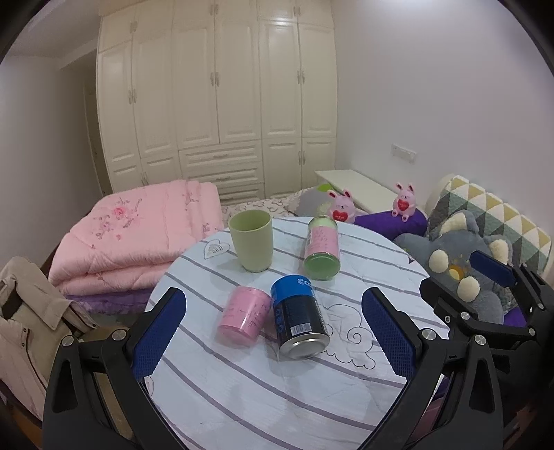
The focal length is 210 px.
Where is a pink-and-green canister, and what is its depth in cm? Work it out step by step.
Position in the image: (321, 248)
Edges: (305, 249), (338, 247)
Span in pixels = √((338 - 305)² + (249 - 247)²) = 33 px
Real span ≈ 6.1 cm
Depth = focal length × real span / span in pixels = 210 × 6.1 / 33 = 38.8 cm
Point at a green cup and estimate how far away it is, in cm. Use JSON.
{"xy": [251, 241], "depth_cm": 35.6}
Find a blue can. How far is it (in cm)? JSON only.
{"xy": [300, 320], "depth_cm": 23.7}
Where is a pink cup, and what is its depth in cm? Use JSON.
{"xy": [244, 317], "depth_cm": 25.4}
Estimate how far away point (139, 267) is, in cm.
75.2
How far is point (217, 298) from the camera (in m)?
0.34
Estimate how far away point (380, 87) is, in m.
1.20
